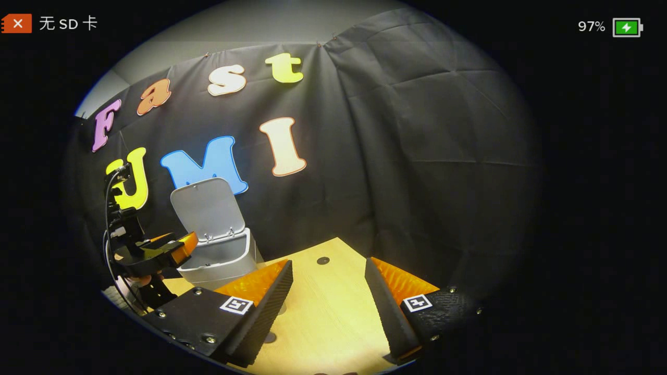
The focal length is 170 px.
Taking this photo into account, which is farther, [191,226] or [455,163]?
[455,163]

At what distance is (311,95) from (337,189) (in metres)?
0.600

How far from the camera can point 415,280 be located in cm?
9.3

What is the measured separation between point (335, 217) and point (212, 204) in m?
0.624

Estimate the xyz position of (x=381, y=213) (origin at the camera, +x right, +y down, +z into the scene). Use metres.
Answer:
(0.272, 0.135, 0.854)

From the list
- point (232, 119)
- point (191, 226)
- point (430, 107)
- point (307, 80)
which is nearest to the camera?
point (191, 226)

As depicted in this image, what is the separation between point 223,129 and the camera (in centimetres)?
57.8

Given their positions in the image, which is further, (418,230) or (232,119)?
(418,230)

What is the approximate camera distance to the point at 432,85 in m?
0.450

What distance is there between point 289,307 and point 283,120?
875 millimetres

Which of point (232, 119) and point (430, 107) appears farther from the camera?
point (232, 119)

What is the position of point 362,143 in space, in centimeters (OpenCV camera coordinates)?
(16.7, -28.1, 81.8)

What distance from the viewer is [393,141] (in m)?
0.713

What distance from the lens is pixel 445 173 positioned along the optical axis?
0.548 meters

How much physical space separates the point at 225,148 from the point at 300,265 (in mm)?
672

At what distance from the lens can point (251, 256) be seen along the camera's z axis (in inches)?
12.91

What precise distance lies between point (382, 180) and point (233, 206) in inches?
26.27

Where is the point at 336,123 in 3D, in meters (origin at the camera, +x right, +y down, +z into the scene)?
(0.030, -0.403, 0.808)

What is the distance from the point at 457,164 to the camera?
1.639ft

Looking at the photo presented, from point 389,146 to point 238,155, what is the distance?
0.693 m

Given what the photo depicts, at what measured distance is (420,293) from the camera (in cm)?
7.6

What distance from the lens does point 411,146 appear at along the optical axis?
630mm

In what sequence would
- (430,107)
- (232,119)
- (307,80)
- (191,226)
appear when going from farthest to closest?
(307,80) > (232,119) > (430,107) > (191,226)
